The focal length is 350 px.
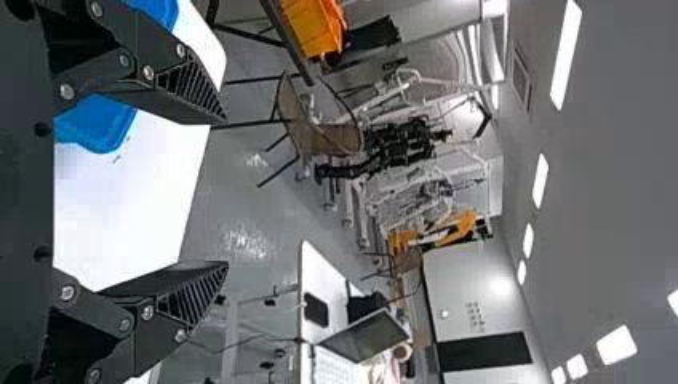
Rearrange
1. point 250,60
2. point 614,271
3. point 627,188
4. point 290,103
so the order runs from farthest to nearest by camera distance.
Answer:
point 614,271 > point 627,188 > point 250,60 > point 290,103

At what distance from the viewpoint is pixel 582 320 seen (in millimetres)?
4738

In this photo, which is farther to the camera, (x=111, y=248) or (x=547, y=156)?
(x=547, y=156)

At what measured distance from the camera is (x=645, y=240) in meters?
3.04

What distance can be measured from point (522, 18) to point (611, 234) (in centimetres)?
278.4

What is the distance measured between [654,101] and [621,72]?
1.405ft

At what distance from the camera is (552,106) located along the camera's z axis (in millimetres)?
4235

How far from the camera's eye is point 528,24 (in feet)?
13.93

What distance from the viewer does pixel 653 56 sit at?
8.154 ft

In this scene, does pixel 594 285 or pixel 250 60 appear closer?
pixel 250 60

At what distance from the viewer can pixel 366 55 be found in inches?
200.76

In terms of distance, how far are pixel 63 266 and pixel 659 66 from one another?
3.42m

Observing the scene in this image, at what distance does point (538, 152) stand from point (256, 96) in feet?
13.91

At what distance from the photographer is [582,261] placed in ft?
14.37

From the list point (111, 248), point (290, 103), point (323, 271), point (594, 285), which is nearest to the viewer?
point (111, 248)

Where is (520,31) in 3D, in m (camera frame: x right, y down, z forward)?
(2.305, -2.082, 4.493)

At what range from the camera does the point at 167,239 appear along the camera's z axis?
50.7cm

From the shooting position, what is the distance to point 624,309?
11.866ft

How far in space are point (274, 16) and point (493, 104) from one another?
226.50 inches

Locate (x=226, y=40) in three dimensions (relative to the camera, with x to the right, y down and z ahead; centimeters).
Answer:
(-84.8, -108.3, 249.4)

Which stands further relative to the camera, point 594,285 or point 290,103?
point 594,285

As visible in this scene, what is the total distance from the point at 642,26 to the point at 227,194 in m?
3.16

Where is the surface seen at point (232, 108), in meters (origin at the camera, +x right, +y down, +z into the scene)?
(-0.753, -0.561, 2.351)
